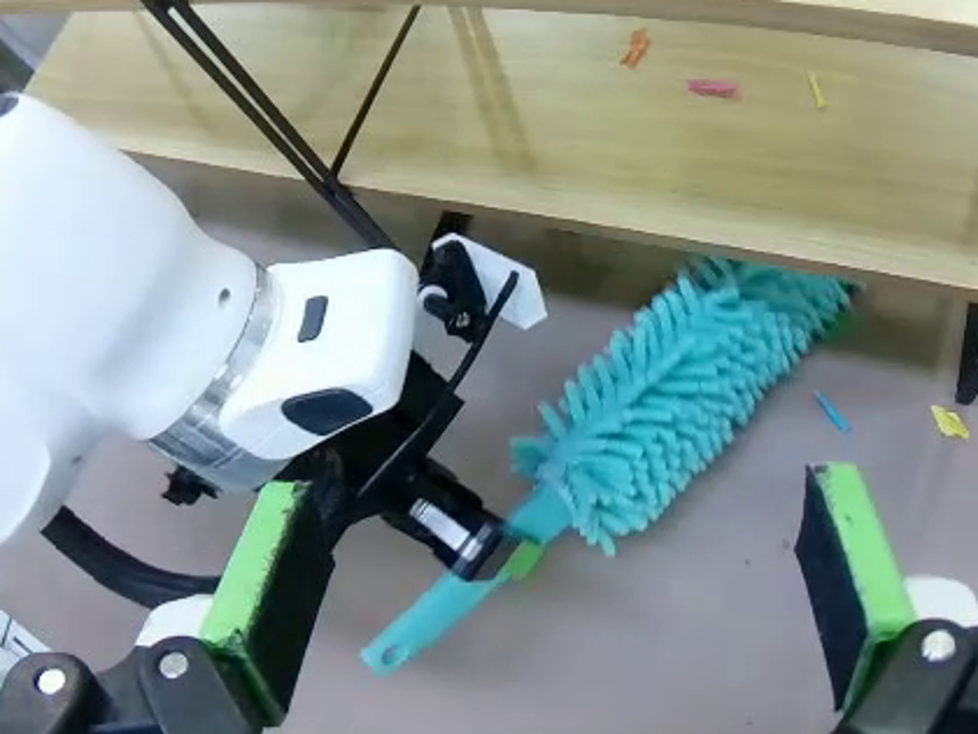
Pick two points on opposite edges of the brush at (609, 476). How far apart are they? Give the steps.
Real size: about 9.5 cm
Edges: (540, 407), (652, 519)
Apparent size = sqrt((652 - 540)^2 + (519 - 407)^2) = 158 px
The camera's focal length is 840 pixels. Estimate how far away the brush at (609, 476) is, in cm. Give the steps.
Depth = focal length * real size / apparent size = 840 * 9.5 / 158 = 50.5 cm
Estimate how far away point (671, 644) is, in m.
0.483
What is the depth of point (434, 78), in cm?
52.9
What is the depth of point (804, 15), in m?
0.261
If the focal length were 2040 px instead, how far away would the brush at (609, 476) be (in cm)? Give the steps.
Depth = focal length * real size / apparent size = 2040 * 9.5 / 158 = 122.7 cm
